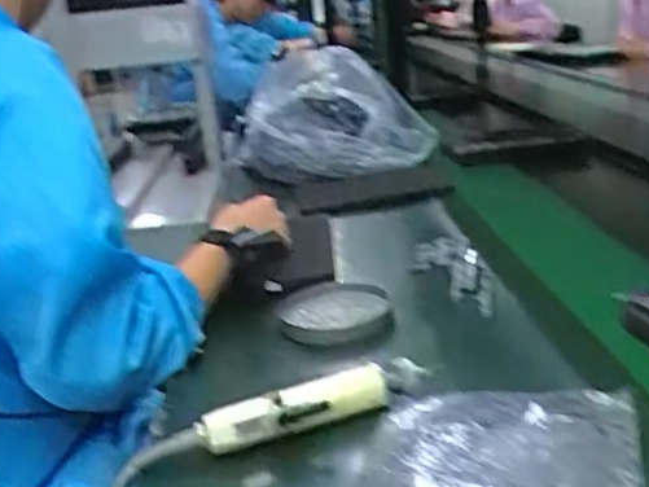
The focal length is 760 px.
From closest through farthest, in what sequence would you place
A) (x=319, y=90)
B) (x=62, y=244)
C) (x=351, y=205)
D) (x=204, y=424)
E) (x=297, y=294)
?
(x=204, y=424) < (x=62, y=244) < (x=297, y=294) < (x=351, y=205) < (x=319, y=90)

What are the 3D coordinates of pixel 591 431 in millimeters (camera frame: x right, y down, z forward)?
(177, 125, 498)

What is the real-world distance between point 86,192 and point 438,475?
1.201ft

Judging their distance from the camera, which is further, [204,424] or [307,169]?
[307,169]

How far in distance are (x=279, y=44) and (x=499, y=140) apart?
134.5 centimetres

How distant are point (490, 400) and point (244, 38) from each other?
2139mm

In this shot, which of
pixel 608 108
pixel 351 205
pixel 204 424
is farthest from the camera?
pixel 608 108

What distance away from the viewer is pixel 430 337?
2.423 ft

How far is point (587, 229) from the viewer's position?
1121 millimetres

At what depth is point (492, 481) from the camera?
1.516ft

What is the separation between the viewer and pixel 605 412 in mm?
525

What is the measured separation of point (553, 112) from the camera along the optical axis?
2.239 meters

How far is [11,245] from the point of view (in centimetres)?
64.9

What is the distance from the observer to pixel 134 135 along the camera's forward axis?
1.880m

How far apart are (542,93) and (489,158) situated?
0.988 metres

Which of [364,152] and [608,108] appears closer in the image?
[364,152]

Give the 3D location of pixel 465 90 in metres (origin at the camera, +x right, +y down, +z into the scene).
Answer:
(0.371, -0.403, 1.990)

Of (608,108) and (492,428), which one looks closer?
(492,428)

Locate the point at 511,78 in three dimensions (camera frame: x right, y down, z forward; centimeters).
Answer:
(59.4, -52.6, 240.7)

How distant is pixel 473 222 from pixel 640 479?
2.005 ft

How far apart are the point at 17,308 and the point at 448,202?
0.642 meters

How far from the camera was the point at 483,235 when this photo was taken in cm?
101.0

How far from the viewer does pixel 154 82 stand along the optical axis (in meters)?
1.881
